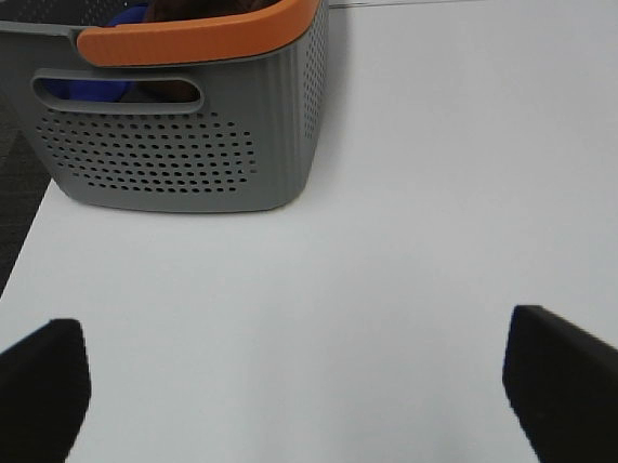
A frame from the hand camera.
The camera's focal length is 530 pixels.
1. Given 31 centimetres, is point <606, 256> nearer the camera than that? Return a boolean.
False
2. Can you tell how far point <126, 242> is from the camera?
Estimated at 46.6 centimetres.
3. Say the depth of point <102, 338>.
The camera is 40.9 centimetres from point <102, 338>.
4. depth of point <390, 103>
About 56.8 centimetres from the camera.
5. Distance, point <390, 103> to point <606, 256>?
It comes to 25.3 centimetres.
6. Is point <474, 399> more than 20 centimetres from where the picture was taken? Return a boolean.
True
